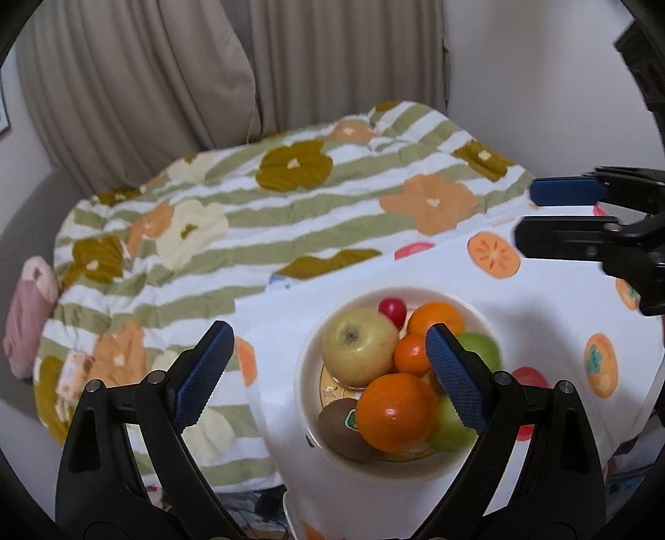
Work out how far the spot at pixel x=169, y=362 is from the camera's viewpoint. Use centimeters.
Around 43.7 cm.

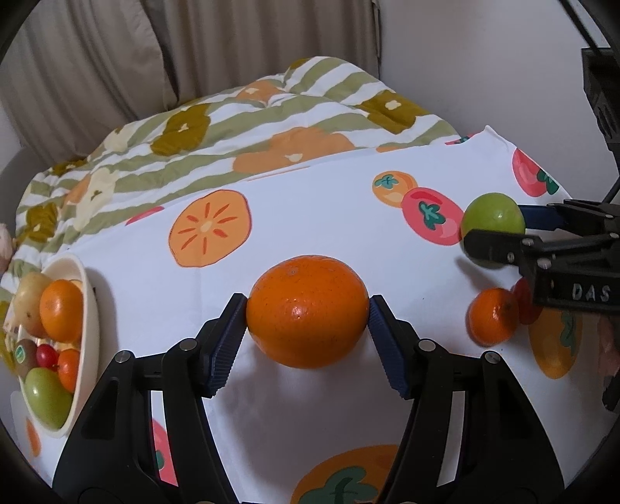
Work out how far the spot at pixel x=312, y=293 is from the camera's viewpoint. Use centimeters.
Around 9.7 cm.

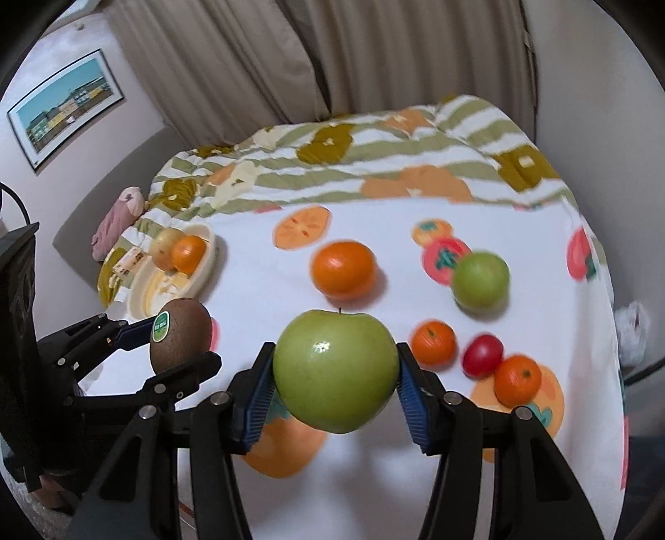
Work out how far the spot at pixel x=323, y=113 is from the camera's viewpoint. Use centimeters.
Around 101.6 cm.

